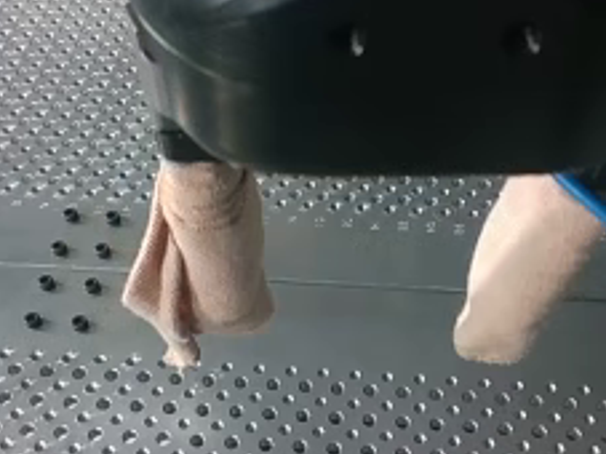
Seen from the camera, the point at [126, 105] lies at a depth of 66.6 cm.
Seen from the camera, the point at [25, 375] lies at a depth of 50.3 cm.
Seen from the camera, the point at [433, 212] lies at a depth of 58.4 cm.
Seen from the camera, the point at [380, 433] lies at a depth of 47.2 cm.
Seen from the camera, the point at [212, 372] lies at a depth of 50.2 cm.
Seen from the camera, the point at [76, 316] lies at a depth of 52.9 cm.
